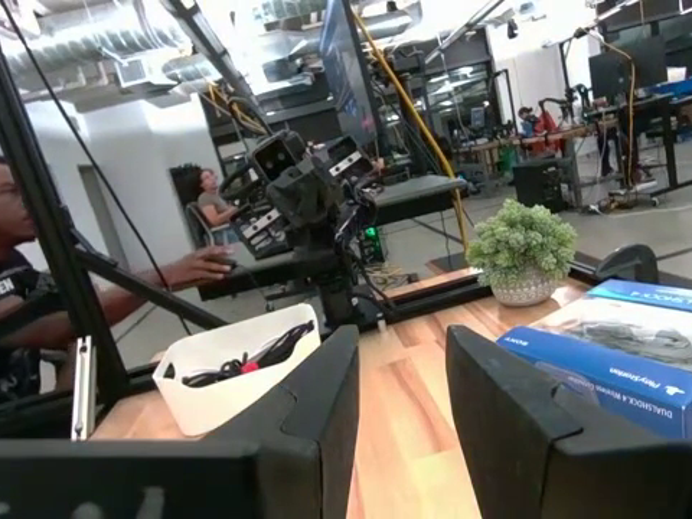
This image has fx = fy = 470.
Set the gripper width for the small potted plant: how wide is it? In centimeters, please. Digits only.
13
What distance separates the shallow white plastic bin at column 202, row 405 from the camera? In centimeters, please. Digits only.
52
